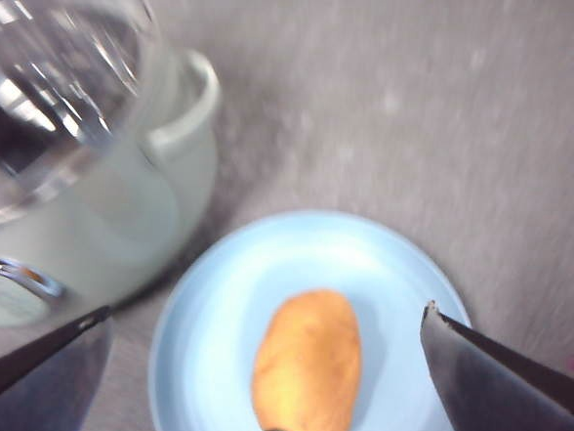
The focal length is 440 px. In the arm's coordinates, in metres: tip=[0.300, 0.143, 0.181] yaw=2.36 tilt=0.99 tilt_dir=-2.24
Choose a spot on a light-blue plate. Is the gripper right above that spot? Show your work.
Light-blue plate: at (210, 329)
Going straight down, the gripper lands at: (304, 410)
Error right in the picture ~ -0.068 m
Error up in the picture ~ 0.067 m
Picture right, in the arm's axes = (cos(yaw), sin(yaw)) = (cos(2.36), sin(2.36)) = (-0.710, 0.704)
Picture up, in the arm's axes = (-sin(yaw), cos(yaw)) = (-0.704, -0.710)
Move = error right * picture right + error up * picture up = -0.068 * (-0.710, 0.704) + 0.067 * (-0.704, -0.710) = (0.001, -0.095) m
Goal = tip + move = (0.300, 0.143) + (0.001, -0.095) = (0.301, 0.048) m
Distance to move = sqrt(0.001**2 + (-0.095)**2) = 0.095 m
Lined up (within 0.02 m)? 0.095 >= 0.02, so no
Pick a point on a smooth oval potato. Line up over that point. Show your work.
Smooth oval potato: at (307, 362)
Going straight down, the gripper lands at: (304, 410)
Error right in the picture ~ 0.004 m
Error up in the picture ~ 0.023 m
Picture right, in the arm's axes = (cos(yaw), sin(yaw)) = (cos(2.36), sin(2.36)) = (-0.710, 0.704)
Picture up, in the arm's axes = (-sin(yaw), cos(yaw)) = (-0.704, -0.710)
Move = error right * picture right + error up * picture up = 0.004 * (-0.710, 0.704) + 0.023 * (-0.704, -0.710) = (-0.019, -0.014) m
Goal = tip + move = (0.300, 0.143) + (-0.019, -0.014) = (0.281, 0.129) m
Distance to move = sqrt((-0.019)**2 + (-0.014)**2) = 0.024 m
Already lined up (within 0.02 m)? 0.024 >= 0.02, so no
